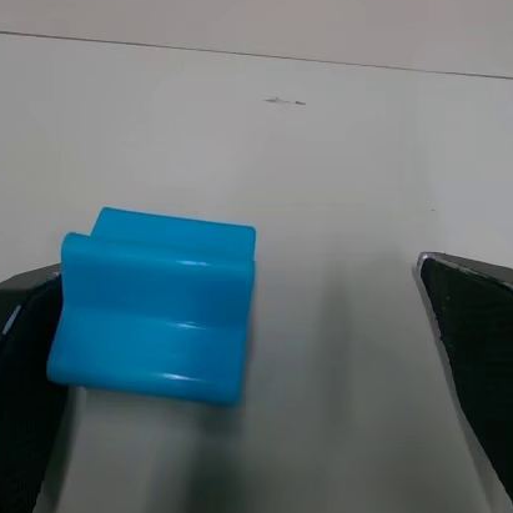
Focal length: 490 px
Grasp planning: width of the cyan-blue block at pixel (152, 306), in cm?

3.0

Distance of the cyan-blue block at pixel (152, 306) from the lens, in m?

0.079

